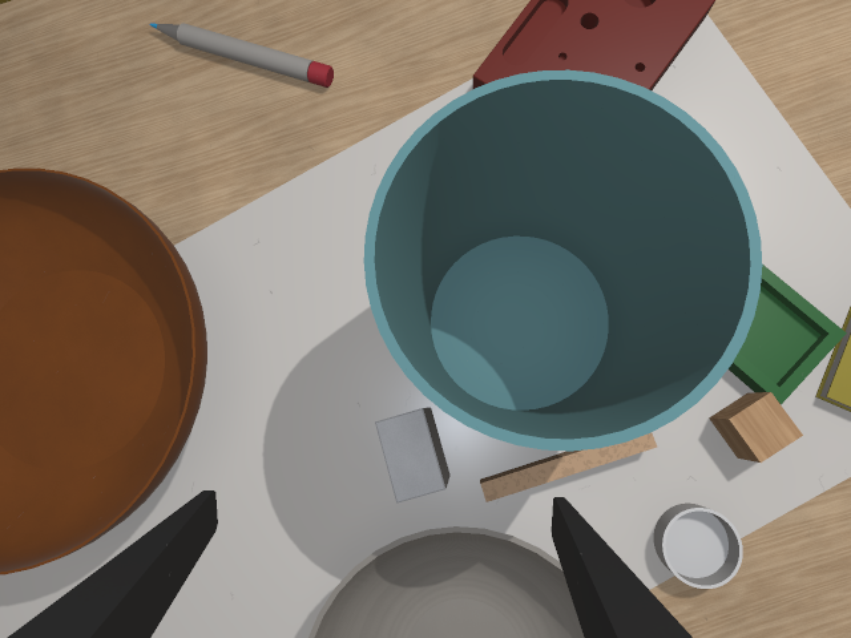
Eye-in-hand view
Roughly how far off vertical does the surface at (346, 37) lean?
Around 90 degrees.

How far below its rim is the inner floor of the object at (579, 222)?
Around 6.7 inches.

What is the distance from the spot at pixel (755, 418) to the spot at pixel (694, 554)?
Around 3.5 inches.

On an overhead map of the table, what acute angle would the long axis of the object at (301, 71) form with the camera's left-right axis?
Around 20 degrees.

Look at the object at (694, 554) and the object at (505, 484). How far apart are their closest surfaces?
Around 1.5 inches.

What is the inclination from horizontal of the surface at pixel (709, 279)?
Around 89 degrees.

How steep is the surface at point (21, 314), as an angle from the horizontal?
Around 0 degrees.

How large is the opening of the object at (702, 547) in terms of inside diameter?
Around 1.6 inches.

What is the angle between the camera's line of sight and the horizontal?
Around 80 degrees.

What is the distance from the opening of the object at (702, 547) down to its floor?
Around 0.5 inches.

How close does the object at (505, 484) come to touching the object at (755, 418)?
Around 1.6 inches.

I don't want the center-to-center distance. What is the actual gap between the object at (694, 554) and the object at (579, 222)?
Around 3.2 inches.

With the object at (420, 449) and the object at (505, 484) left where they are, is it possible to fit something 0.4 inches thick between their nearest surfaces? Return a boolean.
True

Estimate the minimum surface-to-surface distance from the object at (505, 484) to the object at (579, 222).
Around 1.0 inches.

